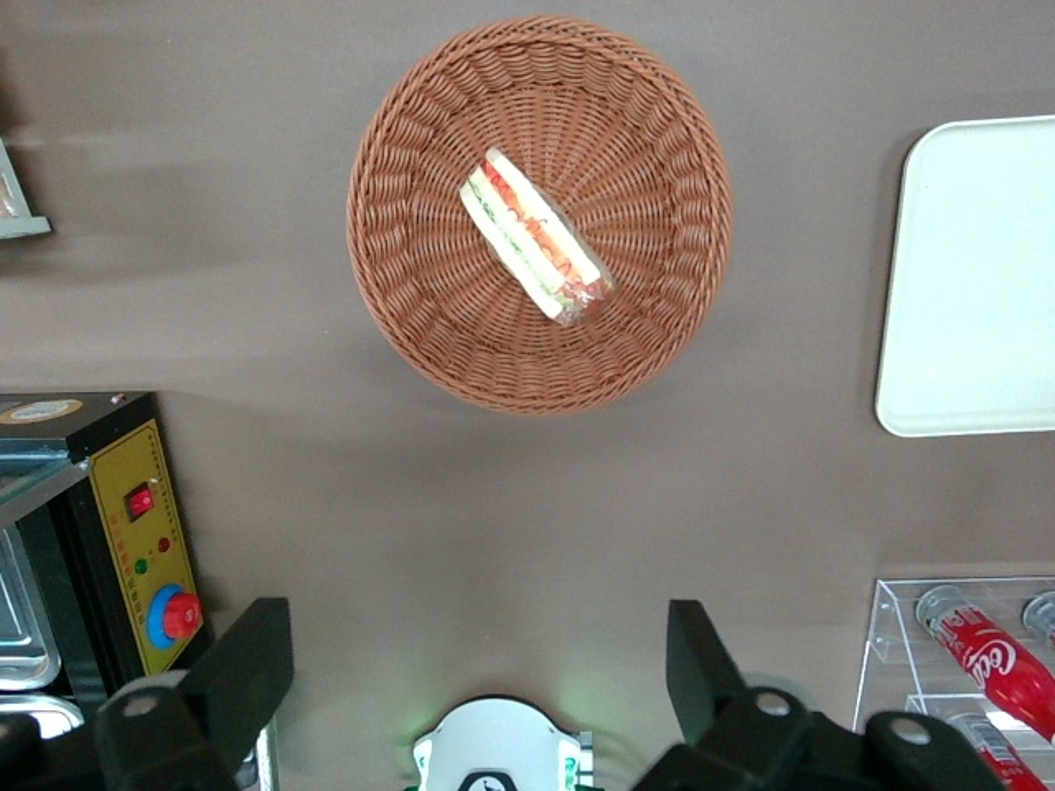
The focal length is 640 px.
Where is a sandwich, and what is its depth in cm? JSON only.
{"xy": [538, 239], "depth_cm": 44.7}
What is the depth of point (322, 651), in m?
0.694
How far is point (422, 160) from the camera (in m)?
0.513
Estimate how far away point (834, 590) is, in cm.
64.9
